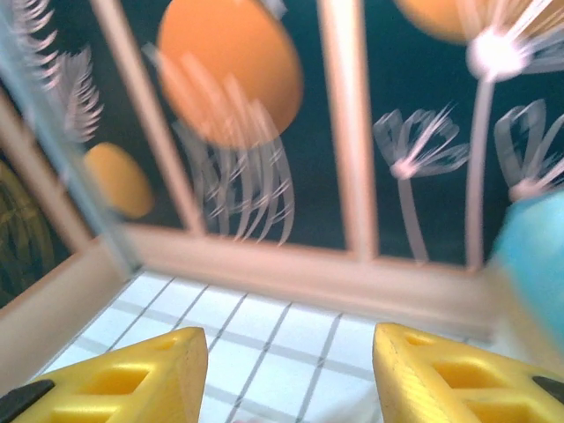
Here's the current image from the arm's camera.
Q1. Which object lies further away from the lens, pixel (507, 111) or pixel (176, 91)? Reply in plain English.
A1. The farther one is pixel (176, 91).

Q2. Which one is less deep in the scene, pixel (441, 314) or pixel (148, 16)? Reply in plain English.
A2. Should be pixel (148, 16).

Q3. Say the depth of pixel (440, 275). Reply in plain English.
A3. Depth: 53.8 cm.

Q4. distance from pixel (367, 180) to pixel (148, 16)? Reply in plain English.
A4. Around 38.8 cm.

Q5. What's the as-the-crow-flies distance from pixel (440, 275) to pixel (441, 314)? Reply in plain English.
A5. About 8.5 cm apart.

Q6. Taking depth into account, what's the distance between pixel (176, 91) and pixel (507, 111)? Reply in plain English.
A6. Best guess: 45.0 cm.

